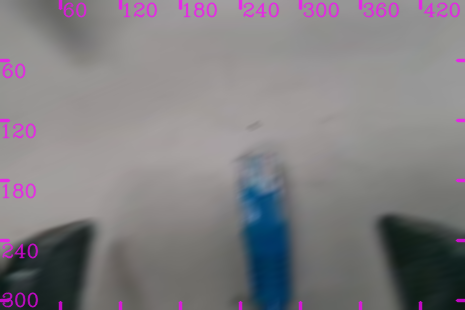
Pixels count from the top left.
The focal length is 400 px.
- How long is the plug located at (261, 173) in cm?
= 4.2
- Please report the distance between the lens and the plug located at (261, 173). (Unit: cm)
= 11.4
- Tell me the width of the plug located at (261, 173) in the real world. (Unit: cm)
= 1.1
